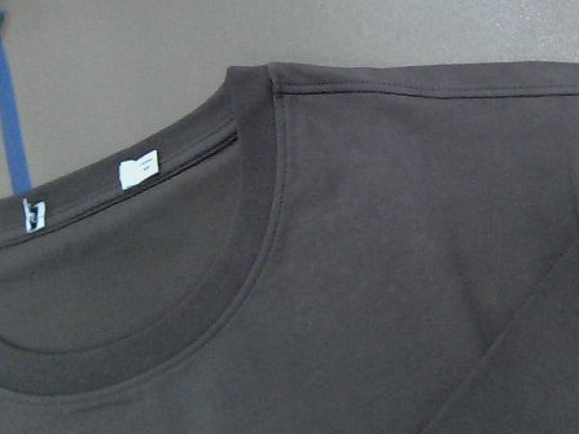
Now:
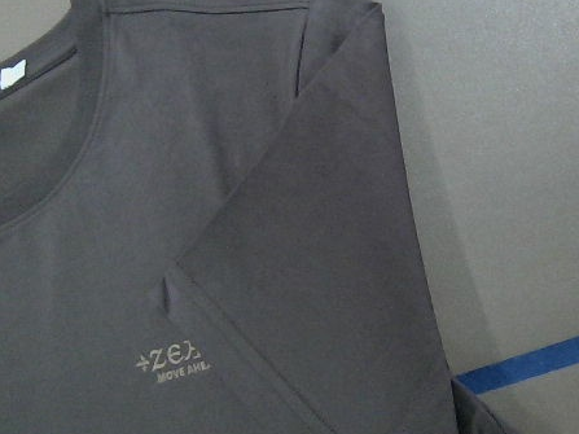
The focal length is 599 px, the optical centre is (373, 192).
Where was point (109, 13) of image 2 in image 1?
[283, 93]
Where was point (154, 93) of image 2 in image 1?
[358, 201]
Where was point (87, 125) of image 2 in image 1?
[256, 240]
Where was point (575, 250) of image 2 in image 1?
out of view
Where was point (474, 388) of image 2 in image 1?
out of view
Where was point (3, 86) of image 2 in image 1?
[124, 184]
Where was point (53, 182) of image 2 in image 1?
[208, 319]
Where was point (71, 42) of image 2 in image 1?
[227, 128]
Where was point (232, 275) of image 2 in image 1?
out of view
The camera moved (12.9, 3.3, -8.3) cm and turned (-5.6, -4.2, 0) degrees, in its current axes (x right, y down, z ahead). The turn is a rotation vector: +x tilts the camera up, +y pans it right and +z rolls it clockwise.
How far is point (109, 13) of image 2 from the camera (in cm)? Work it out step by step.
Match in image 1: (283, 93)
Lens distortion: small
Without the rotation = (283, 93) rotated by (5.6, 4.2, 0) degrees = (326, 33)
Parallax in x = 326 − 109 = 217 px
Pixels from centre = 326 − 373 = -47 px
Depth = (focal length × move right − pixels from centre × move ahead) / parallax = (599 × 12.9 − (-47) × (-8.3)) / 217 = (7727.1 − 390.1) / 217 = 7337 / 217 = 33.8 cm
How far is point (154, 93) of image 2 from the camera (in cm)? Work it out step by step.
Match in image 1: (358, 201)
Lens distortion: small
Without the rotation = (358, 201) rotated by (5.6, 4.2, 0) degrees = (402, 142)
Parallax in x = 402 − 154 = 248 px
Pixels from centre = 402 − 373 = 29 px
Depth = (focal length × move right − pixels from centre × move ahead) / parallax = (599 × 12.9 − 29 × (-8.3)) / 248 = (7727.1 − (-240.7)) / 248 = 7967.8 / 248 = 32.1 cm
